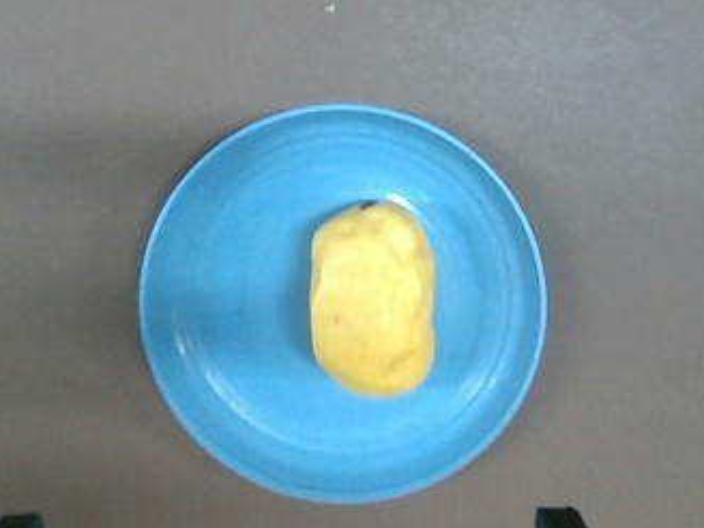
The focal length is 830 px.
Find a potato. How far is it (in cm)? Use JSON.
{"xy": [372, 297], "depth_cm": 36.8}
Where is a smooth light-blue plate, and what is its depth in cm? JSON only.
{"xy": [228, 254], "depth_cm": 41.4}
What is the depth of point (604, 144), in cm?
40.5
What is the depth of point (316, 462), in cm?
42.2
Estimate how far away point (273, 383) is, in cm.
42.3
